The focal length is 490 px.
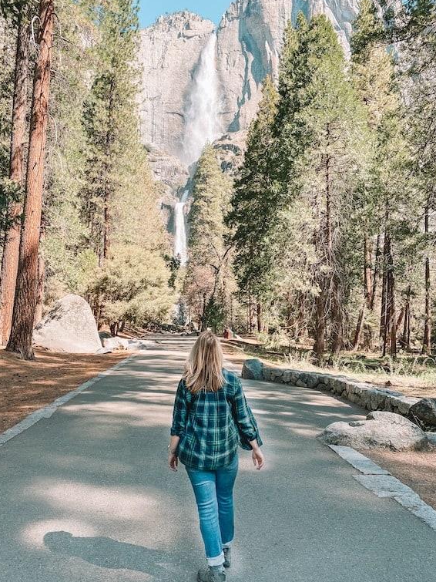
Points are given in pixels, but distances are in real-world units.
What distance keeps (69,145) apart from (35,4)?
657 centimetres

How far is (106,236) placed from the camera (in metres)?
29.2

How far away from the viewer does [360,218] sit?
61.7 ft

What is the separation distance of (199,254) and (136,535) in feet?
153

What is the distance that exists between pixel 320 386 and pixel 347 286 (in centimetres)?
794

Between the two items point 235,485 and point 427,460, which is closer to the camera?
point 235,485

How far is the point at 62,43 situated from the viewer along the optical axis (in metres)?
16.0

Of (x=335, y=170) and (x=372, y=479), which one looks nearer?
(x=372, y=479)

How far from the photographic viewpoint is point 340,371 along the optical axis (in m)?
15.4

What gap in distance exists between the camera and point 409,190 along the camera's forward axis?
19423 mm

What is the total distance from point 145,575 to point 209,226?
4622 centimetres

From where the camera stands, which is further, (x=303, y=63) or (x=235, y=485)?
(x=303, y=63)

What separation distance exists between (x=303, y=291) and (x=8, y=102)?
13338mm

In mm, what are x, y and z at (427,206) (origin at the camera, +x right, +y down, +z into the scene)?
(5209, -2104, 12161)

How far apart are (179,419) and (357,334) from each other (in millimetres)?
24408

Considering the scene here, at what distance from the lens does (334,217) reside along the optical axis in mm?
17724

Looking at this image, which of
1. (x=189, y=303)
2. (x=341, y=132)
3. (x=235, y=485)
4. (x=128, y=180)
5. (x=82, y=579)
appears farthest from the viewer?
(x=189, y=303)

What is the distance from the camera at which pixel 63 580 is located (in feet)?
8.61

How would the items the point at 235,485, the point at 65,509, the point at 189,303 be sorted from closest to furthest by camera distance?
the point at 65,509
the point at 235,485
the point at 189,303

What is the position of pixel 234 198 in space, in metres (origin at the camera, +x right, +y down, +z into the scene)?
(0.99, -5.55, 29.31)

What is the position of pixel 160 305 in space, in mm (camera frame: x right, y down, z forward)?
(-3369, 858, 28614)

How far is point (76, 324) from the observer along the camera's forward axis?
62.5 feet

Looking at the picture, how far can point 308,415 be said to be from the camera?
8.11 m
